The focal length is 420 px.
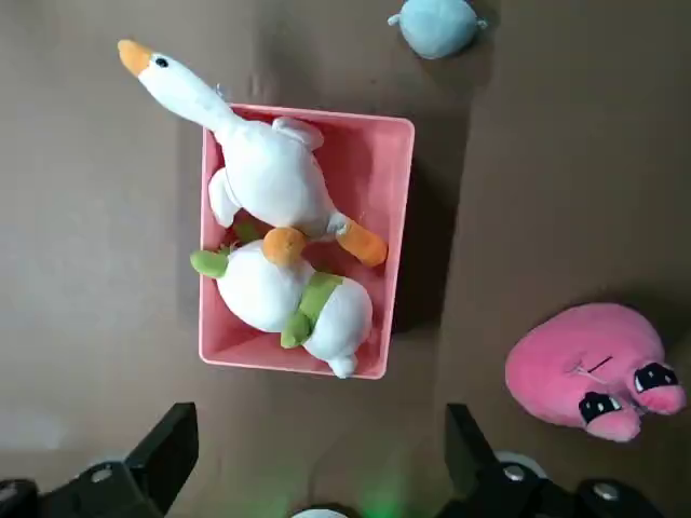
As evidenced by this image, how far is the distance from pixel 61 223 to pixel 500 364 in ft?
2.248

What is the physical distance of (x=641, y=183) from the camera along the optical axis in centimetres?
56.8

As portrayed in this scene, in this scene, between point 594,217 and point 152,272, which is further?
point 152,272

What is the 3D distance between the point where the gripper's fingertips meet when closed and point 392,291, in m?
0.367

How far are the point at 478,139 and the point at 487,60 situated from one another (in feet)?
0.328

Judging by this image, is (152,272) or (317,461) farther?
(317,461)

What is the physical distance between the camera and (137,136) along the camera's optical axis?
58.1 cm

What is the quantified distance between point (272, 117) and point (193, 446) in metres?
0.428

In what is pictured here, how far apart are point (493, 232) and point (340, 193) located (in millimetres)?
223

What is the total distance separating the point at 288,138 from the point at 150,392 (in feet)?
1.525

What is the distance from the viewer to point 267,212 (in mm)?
493

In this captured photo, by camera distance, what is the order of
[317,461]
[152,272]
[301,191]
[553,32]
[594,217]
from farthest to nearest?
[317,461], [152,272], [594,217], [553,32], [301,191]

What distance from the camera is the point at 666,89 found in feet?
1.780

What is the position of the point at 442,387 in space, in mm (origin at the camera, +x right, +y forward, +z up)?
(146, 640, -195)

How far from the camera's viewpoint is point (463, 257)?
59.8 centimetres

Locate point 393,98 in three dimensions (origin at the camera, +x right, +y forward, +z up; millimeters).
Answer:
(62, 558, 217)

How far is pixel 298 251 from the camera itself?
48.7 centimetres

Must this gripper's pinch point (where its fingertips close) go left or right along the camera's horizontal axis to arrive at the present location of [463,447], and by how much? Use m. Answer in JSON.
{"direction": "right", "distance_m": 0.041}

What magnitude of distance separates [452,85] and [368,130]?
0.421ft

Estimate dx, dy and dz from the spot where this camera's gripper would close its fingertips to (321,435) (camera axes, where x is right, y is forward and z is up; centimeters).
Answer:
(-3.2, 50.9, -22.4)

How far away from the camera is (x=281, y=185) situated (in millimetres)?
473

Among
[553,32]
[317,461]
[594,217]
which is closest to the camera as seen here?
[553,32]

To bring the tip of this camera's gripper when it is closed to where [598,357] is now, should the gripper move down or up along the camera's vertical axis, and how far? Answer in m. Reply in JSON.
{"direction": "down", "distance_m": 0.061}

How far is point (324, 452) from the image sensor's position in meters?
0.670

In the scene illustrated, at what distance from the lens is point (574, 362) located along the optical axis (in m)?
0.503

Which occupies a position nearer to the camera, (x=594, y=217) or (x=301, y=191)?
(x=301, y=191)

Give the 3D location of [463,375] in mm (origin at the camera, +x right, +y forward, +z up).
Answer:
(178, 634, -174)
